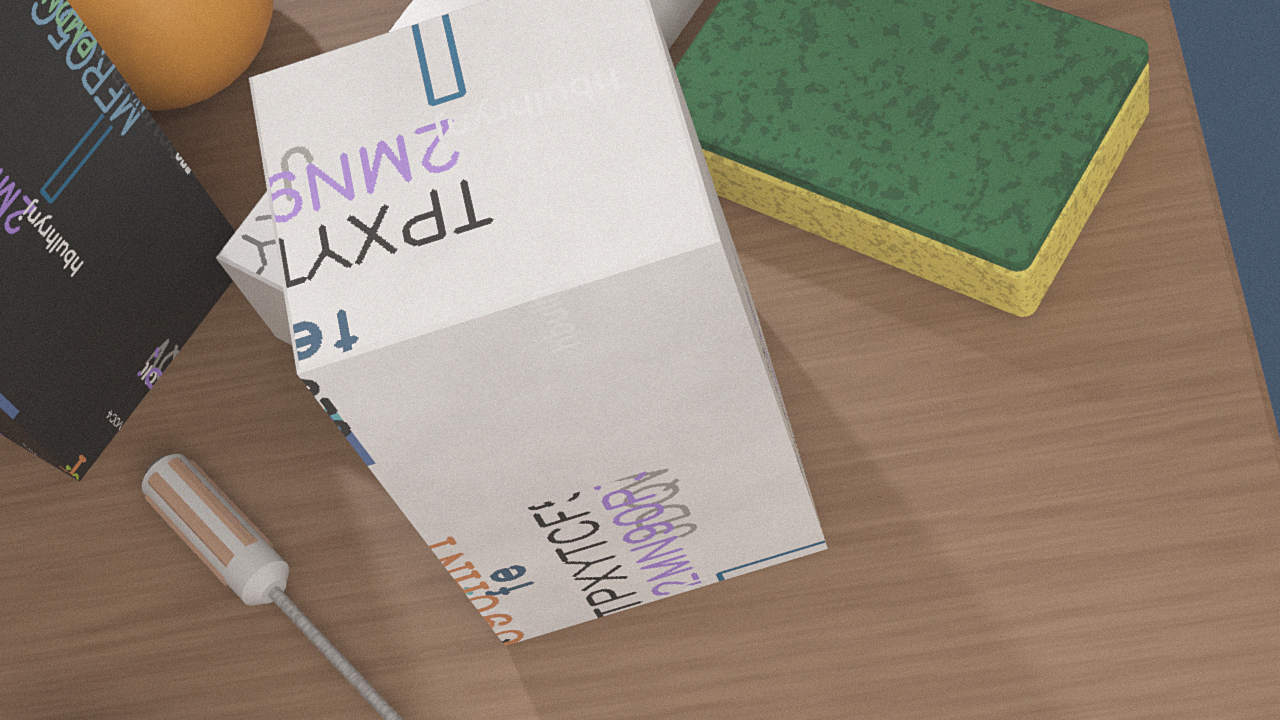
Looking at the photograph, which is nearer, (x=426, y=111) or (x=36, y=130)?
(x=426, y=111)

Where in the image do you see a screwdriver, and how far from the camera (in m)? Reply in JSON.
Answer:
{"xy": [237, 553], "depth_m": 0.471}

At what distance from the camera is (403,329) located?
0.348m

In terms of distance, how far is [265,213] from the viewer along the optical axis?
0.481 meters

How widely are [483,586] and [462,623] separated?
0.036 metres

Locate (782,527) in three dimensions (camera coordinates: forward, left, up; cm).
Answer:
(44.1, -3.0, -3.5)

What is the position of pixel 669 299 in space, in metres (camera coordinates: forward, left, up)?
(0.355, -0.005, 0.010)

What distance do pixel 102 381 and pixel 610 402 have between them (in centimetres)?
16.8

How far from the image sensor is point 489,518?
1.339ft

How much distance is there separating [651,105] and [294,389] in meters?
0.176

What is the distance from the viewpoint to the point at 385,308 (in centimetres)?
35.1

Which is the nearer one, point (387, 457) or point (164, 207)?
point (387, 457)

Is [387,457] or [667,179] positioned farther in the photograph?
[387,457]

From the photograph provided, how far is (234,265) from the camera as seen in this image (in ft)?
1.564

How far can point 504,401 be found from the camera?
1.220ft

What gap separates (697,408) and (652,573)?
68 millimetres

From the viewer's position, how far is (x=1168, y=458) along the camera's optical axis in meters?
0.449

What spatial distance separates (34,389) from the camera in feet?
1.565
